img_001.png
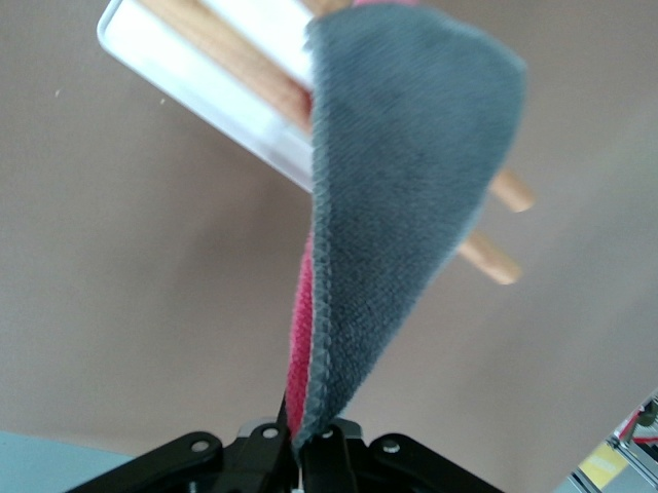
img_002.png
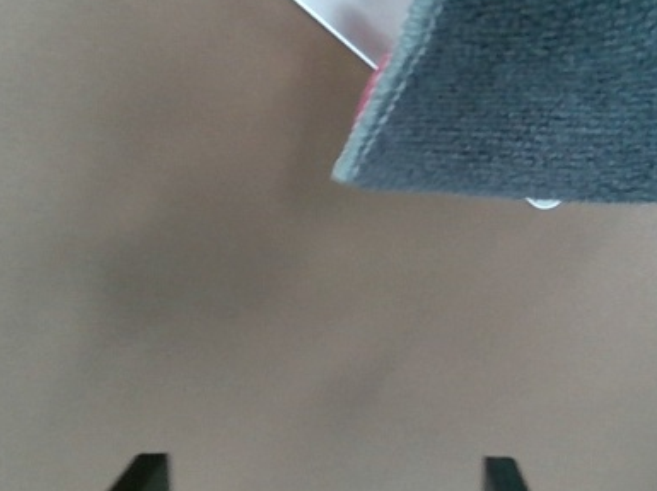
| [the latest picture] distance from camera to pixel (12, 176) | 22cm |
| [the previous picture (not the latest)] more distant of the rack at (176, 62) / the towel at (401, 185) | The rack |
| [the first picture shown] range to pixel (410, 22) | 18cm |
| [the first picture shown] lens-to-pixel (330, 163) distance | 14cm |
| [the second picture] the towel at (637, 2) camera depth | 10cm |
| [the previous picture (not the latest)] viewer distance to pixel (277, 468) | 10cm |
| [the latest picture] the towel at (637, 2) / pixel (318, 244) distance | 17cm |
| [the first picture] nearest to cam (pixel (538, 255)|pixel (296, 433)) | Pixel (296, 433) |
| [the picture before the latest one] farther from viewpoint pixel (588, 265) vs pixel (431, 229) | Pixel (588, 265) |
